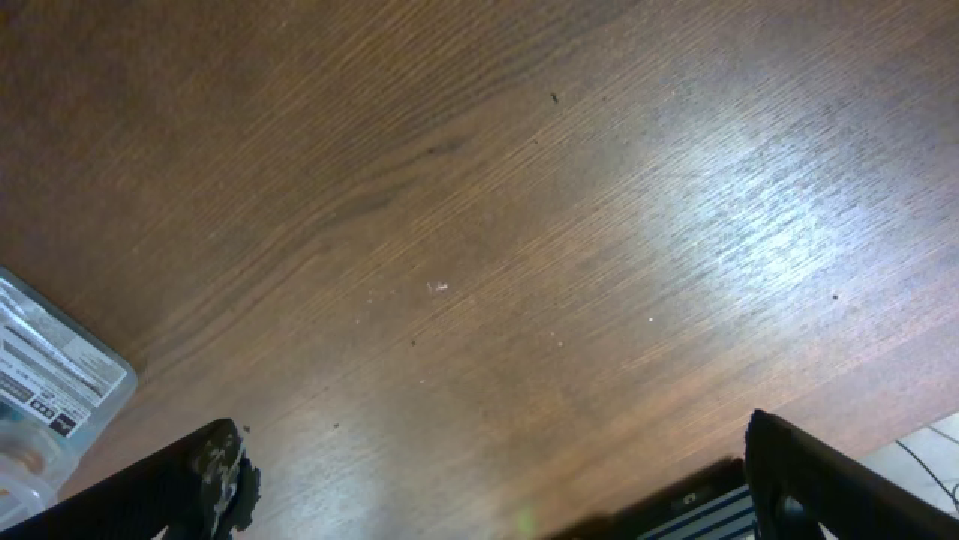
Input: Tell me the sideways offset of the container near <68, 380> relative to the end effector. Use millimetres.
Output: Left by 228 millimetres.
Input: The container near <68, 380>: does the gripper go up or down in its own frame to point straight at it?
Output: Down.
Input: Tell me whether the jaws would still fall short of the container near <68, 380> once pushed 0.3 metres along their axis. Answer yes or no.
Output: No.
